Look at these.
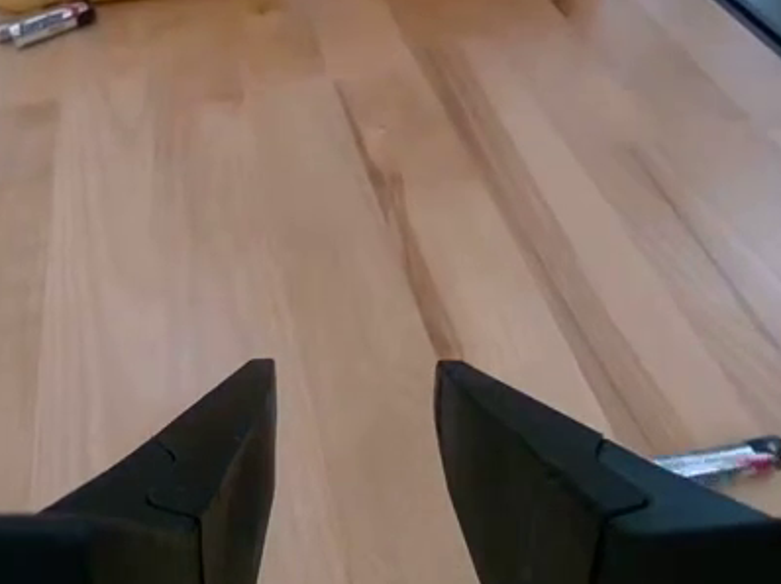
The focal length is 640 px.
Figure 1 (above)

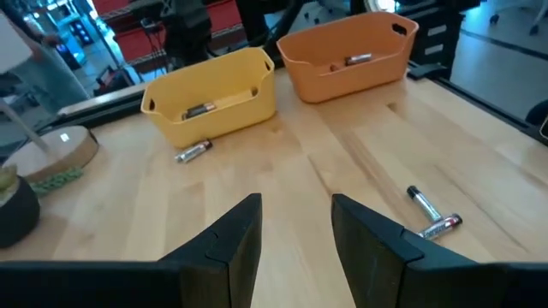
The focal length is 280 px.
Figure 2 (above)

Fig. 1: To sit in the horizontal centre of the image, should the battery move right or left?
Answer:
left
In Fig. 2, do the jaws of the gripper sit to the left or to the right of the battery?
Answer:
left
